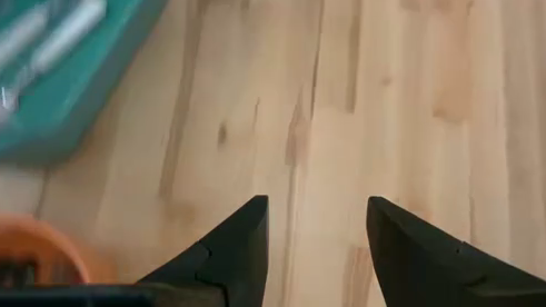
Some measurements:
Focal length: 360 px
depth from camera for the point at (109,159)
Report lengths in millimeters. A rough figure will do.
320 mm
How much more remote from the camera is the point at (394,48) than the point at (135,46), in millimeters? A rough figure will do.
63 mm
Estimate the distance that separates the point at (135,46) and the point at (197,226). Report lengths in millimeters. A rough figure will do.
171 mm
Tell me the distance from the viewpoint to the point at (522,92). Report lengths in millimeters. A rough figure will do.
402 mm
